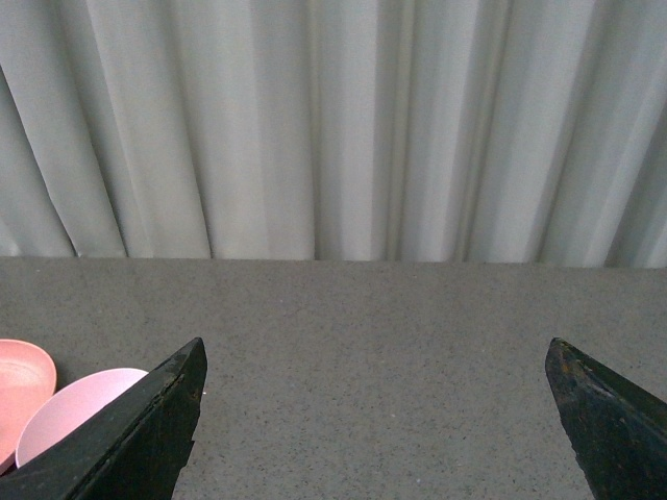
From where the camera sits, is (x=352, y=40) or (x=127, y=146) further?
(x=127, y=146)

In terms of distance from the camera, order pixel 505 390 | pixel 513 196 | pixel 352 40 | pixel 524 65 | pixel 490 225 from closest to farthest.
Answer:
pixel 505 390, pixel 352 40, pixel 524 65, pixel 513 196, pixel 490 225

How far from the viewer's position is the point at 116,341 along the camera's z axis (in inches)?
20.68

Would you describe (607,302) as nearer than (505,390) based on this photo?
No

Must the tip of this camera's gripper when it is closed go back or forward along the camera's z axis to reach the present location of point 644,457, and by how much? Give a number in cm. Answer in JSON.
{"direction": "back", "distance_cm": 2.9}

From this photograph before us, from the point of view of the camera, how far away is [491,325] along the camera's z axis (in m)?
0.55

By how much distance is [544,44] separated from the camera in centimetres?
53.6

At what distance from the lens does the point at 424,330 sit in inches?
21.21

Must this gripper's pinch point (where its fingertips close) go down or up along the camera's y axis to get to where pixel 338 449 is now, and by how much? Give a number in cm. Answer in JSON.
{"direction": "down", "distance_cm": 16.3}

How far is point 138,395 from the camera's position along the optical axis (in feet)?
0.25

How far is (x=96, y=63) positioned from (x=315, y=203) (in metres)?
0.35

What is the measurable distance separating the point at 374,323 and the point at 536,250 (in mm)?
346

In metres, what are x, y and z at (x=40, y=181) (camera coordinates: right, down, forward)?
(-0.448, -0.112, 0.627)

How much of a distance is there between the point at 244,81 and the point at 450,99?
0.28 meters

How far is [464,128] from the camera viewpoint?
58.5 cm

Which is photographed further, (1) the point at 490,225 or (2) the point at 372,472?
(1) the point at 490,225

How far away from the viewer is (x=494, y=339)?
524mm

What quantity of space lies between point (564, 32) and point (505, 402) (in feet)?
1.50

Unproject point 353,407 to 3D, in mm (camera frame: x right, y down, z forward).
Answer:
(21, 161, 435)

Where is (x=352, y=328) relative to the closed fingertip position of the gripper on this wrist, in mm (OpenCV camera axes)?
(16, 73, 441)

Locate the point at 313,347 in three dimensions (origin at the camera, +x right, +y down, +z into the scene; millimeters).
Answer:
(-26, 114, 513)

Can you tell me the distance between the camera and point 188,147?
0.60 metres

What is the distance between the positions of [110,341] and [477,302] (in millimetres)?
496

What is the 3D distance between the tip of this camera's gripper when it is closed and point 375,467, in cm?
32.9

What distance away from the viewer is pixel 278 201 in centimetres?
63.7

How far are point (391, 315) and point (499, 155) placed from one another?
0.30 meters

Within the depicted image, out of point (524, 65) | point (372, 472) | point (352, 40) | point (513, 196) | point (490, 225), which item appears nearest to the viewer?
point (372, 472)
